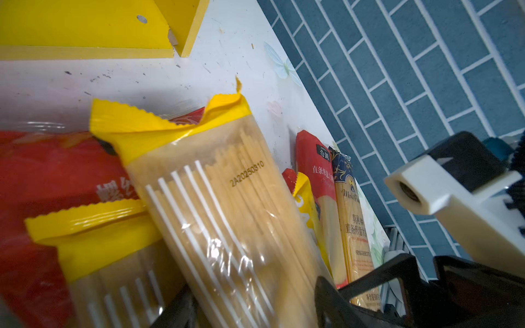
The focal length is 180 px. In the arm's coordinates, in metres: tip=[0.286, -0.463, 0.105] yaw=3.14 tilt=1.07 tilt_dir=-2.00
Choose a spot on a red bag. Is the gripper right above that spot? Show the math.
Red bag: at (42, 175)
Going straight down, the gripper lands at: (253, 286)
Offset right in the picture ≈ -0.097 m
Offset up in the picture ≈ 0.046 m
Picture right, in the arm's axes = (cos(yaw), sin(yaw)) = (cos(3.14), sin(3.14)) = (-1.000, 0.002)
Picture up, in the arm's axes = (-sin(yaw), cos(yaw)) = (-0.002, -1.000)
Move = offset right × picture right + offset up × picture up = -0.097 × (-1.000, 0.002) + 0.046 × (-0.002, -1.000) = (0.097, -0.046) m
New position = tip + move = (0.286, -0.463) + (0.097, -0.046) = (0.383, -0.509) m
Distance to move = √(0.097² + (-0.046)²) = 0.107 m
Lined up (within 0.02 m)? 0.107 ≥ 0.02, so no
